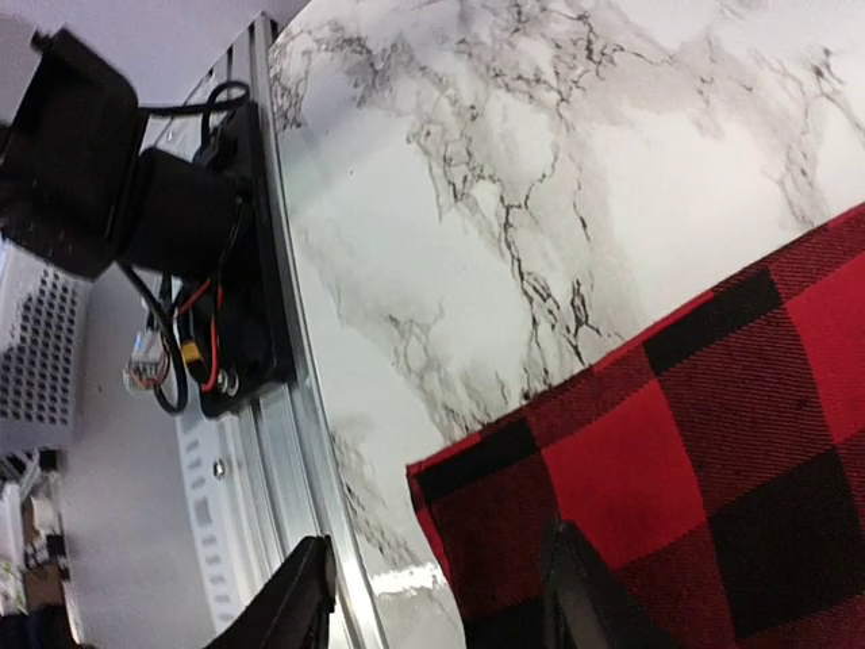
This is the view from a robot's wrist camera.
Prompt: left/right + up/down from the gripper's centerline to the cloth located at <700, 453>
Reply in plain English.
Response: The move is 69 mm to the right and 15 mm up.

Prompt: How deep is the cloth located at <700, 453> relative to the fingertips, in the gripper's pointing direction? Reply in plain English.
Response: The cloth located at <700, 453>: 13 mm.

